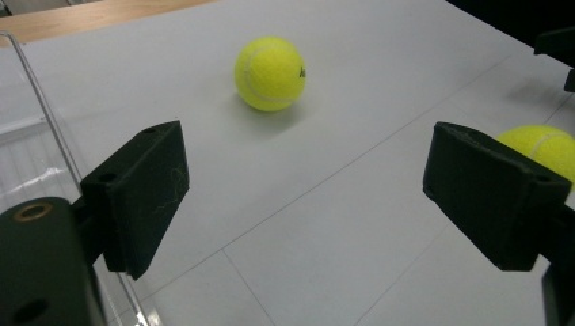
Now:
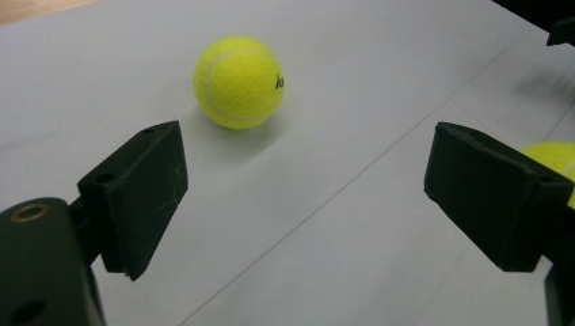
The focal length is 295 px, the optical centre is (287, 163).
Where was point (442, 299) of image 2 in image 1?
[435, 250]
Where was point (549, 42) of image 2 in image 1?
[534, 54]
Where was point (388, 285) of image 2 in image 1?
[389, 236]
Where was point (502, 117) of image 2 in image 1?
[493, 116]
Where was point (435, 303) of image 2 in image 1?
[429, 253]
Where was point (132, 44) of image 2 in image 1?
[181, 46]
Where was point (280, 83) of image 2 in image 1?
[303, 74]
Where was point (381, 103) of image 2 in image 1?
[386, 100]
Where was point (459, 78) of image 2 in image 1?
[455, 83]
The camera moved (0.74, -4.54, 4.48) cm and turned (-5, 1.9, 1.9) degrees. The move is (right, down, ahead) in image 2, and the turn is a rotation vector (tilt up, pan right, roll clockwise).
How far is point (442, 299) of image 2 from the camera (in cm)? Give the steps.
Match in image 1: (435, 250)
Lens distortion: small
With the camera's turn undone = (435, 250) rotated by (5, -1.9, -1.9) degrees = (422, 217)
Parallax in y = 217 - 299 = -82 px
Pixels from centre = 217 - 163 = 54 px
Depth = (focal length * move down - pixels from centre * move ahead) / parallax = (295 * (-4.54) - 54 * 4.48) / (-82) = (-1339.3 - 241.92) / (-82) = -1581.22 / (-82) = 19.3 cm
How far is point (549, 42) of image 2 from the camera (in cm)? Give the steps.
Match in image 1: (534, 54)
Lens distortion: small
With the camera's turn undone = (534, 54) rotated by (5, -1.9, -1.9) degrees = (522, 19)
Parallax in x = 522 - 549 = -27 px
Pixels from centre = 522 - 287 = 235 px
Depth = (focal length * move right - pixels from centre * move ahead) / parallax = (295 * 0.74 - 235 * 4.48) / (-27) = (218.3 - 1052.8) / (-27) = -834.5 / (-27) = 30.9 cm
